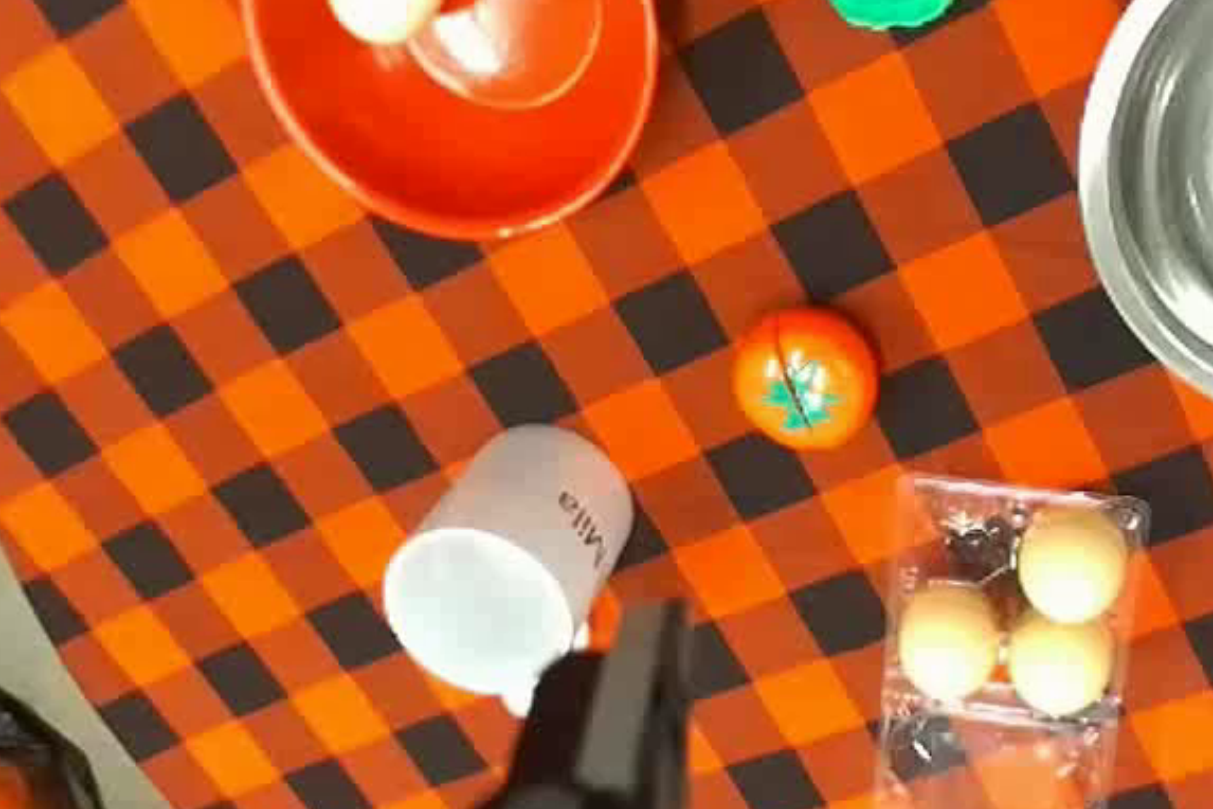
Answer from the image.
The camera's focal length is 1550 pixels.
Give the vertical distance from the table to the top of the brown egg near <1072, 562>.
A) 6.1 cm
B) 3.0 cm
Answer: A
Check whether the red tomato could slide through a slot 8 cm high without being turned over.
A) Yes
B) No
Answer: A
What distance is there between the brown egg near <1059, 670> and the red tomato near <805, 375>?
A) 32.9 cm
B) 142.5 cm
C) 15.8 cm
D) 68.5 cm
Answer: C
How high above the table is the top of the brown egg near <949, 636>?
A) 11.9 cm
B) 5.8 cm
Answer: B
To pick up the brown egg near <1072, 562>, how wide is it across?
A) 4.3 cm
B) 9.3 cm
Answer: A
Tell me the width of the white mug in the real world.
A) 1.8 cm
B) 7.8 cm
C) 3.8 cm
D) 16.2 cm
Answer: B
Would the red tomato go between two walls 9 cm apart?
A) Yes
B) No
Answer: A
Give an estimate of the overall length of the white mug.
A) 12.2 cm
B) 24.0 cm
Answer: A
